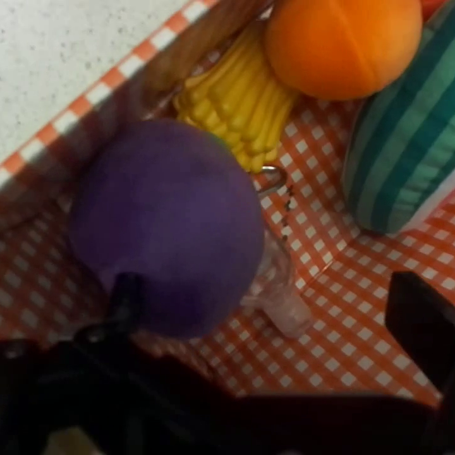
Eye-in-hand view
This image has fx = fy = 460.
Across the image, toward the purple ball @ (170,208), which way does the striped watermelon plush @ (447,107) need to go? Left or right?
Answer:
left
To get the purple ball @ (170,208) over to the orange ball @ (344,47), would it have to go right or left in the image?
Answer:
right
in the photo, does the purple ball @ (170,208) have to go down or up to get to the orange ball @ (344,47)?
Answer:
up
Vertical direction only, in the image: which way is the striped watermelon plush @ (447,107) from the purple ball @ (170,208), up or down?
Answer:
up
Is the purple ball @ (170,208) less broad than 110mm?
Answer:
yes
